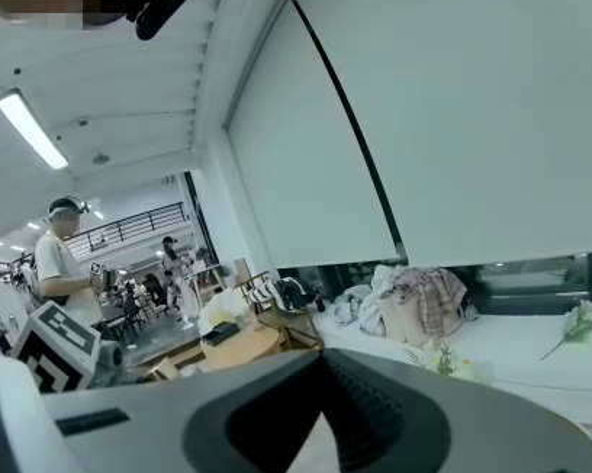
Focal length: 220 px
1. Order the point at x=451, y=363 and the point at x=309, y=229 by distance to the camera: which is closest?
point at x=451, y=363
2. Is the camera more than 8.7 m away from the point at x=229, y=256?
no
3. Could you estimate how far the point at x=427, y=338 is from the camera? Give it in metres. Just the number.
0.78
